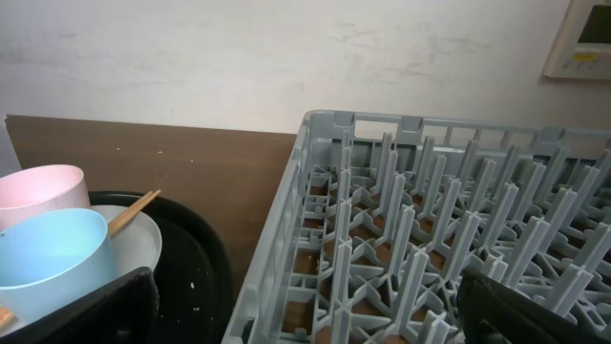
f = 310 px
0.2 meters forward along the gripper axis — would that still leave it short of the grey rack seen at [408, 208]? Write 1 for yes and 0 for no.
0
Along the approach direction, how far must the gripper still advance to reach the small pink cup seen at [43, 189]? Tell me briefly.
I'd say 0.191 meters.
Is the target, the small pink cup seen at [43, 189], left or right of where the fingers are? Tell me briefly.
Going by the photo, left.
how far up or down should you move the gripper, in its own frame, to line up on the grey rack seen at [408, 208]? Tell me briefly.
Move the gripper 0.065 meters down.
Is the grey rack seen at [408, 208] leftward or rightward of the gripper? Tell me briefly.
Right, as far as I can tell.
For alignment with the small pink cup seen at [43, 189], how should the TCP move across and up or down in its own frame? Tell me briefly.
It's 0.254 meters to the left and 0.069 meters down.
